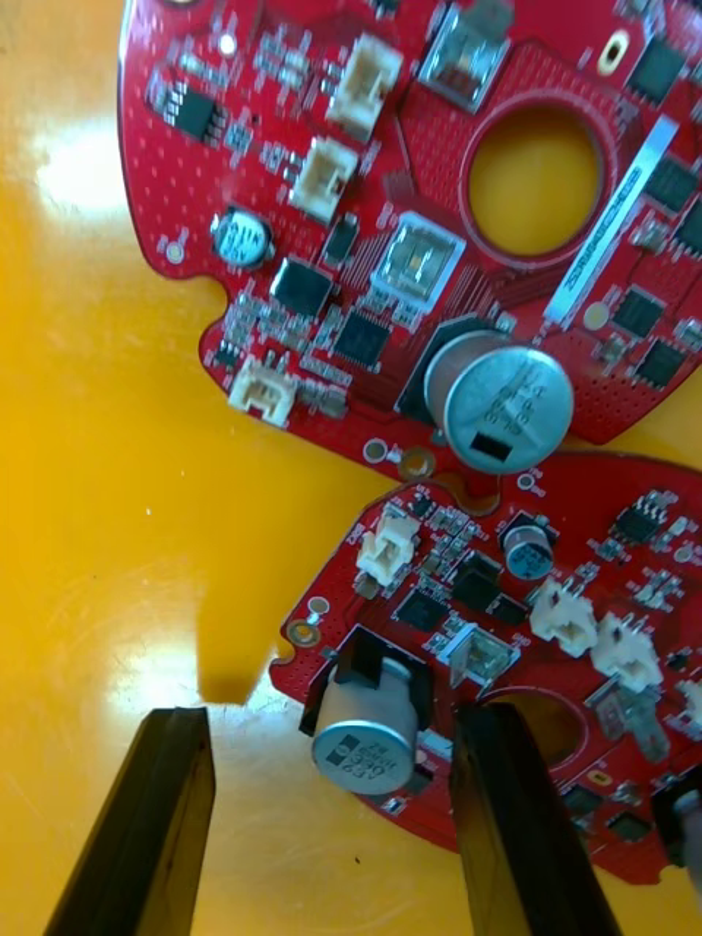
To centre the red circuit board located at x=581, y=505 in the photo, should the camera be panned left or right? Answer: right
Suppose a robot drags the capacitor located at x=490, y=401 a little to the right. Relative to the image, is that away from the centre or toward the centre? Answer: away from the centre
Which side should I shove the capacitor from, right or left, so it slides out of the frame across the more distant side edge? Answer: right
